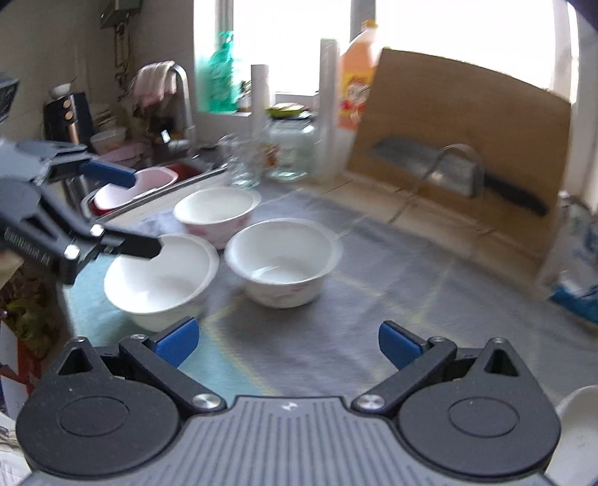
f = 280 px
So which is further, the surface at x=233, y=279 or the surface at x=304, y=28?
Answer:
surface at x=304, y=28
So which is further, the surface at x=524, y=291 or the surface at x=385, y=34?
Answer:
surface at x=385, y=34
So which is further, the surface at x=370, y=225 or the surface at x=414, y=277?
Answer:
surface at x=370, y=225
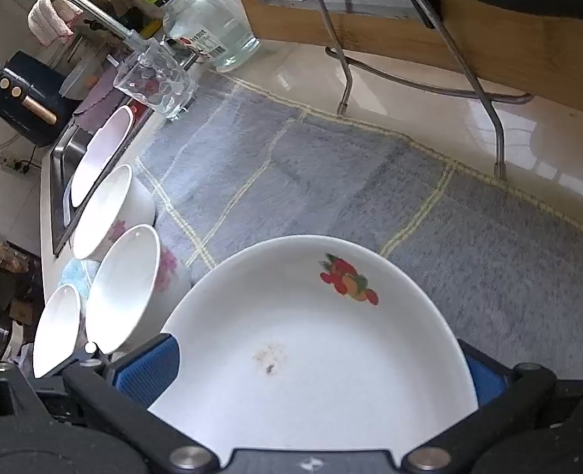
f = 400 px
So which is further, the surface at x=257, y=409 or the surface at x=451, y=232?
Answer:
surface at x=451, y=232
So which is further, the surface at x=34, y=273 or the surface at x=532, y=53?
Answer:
surface at x=34, y=273
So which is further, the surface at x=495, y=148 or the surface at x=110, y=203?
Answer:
surface at x=110, y=203
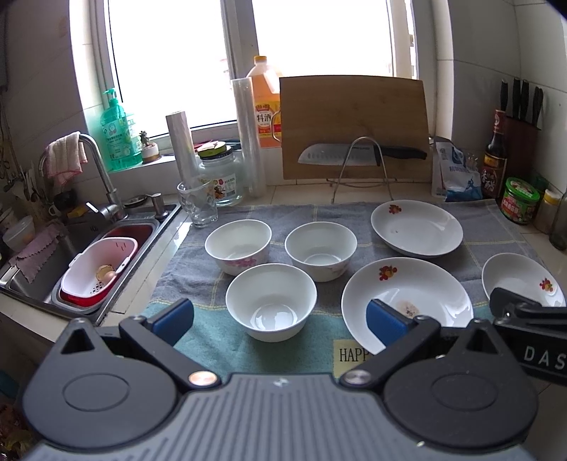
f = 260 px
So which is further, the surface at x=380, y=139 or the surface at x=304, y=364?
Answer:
surface at x=380, y=139
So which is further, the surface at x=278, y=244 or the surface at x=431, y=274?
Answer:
surface at x=278, y=244
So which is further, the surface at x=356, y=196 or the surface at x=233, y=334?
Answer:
surface at x=356, y=196
